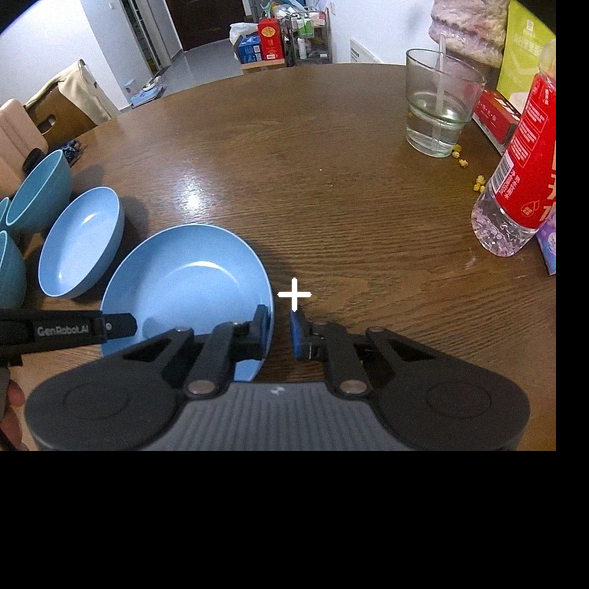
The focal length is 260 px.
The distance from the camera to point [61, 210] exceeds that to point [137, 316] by 97 mm.
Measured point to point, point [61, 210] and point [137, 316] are 258 mm apart.
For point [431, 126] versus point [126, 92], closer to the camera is point [431, 126].
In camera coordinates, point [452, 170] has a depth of 222 mm.
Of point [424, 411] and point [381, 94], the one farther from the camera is point [381, 94].
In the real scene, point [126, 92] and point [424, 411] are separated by 3020 mm, point to point.
